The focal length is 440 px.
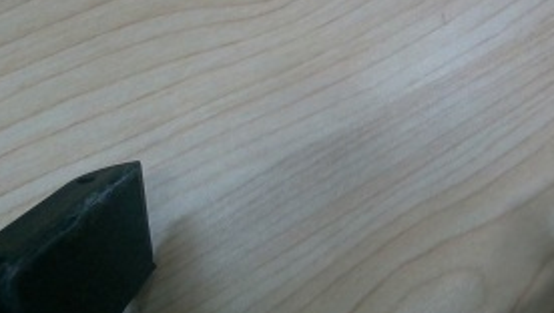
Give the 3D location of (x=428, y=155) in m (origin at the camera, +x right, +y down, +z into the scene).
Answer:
(0.037, 0.000, 0.104)

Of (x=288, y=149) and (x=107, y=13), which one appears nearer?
(x=288, y=149)

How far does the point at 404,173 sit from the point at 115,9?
0.319 feet

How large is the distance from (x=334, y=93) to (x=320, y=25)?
23 mm

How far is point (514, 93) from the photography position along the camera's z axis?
0.356 feet

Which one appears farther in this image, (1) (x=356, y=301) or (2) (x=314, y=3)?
(2) (x=314, y=3)

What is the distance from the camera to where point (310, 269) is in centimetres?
9.5

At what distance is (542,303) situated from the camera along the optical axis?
0.087m

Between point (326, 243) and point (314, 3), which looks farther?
point (314, 3)

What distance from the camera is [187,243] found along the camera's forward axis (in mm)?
101

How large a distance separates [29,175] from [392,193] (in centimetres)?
8.9

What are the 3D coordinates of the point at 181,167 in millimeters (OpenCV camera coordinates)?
(-23, 3, 110)

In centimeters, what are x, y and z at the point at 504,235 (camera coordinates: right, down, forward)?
(5.2, 1.8, 9.3)

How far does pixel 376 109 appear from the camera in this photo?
0.363ft

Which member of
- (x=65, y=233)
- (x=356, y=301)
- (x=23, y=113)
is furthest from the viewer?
(x=23, y=113)

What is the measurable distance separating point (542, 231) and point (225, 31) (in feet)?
0.320

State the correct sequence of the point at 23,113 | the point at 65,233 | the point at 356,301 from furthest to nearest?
1. the point at 23,113
2. the point at 356,301
3. the point at 65,233

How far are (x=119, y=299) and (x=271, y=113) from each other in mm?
57

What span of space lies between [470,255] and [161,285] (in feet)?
0.225

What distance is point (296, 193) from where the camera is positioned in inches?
4.07

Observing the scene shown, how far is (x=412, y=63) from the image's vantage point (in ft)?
0.380

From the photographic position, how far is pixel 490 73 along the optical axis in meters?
0.112

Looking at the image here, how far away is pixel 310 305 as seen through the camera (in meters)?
0.092
